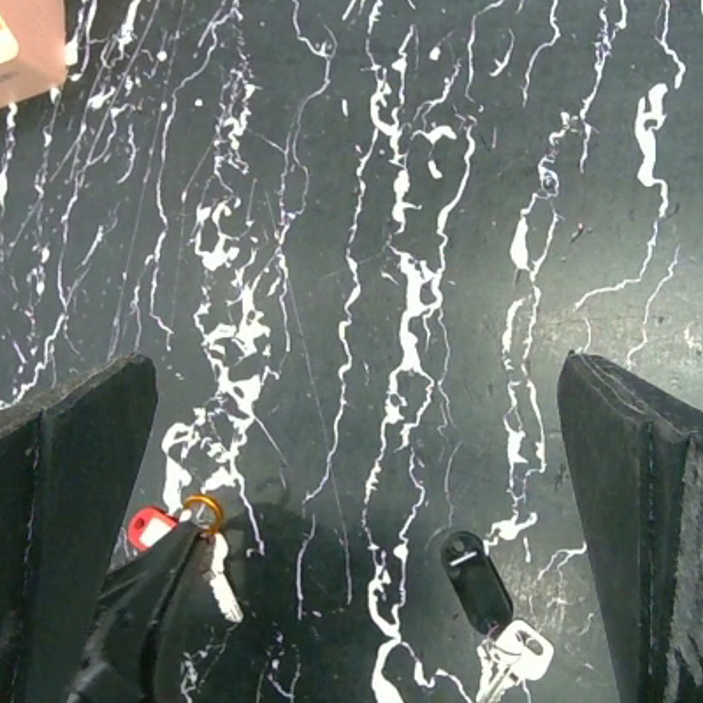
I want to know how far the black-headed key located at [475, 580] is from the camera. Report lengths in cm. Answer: 33
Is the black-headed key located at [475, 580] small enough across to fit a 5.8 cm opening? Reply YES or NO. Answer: YES
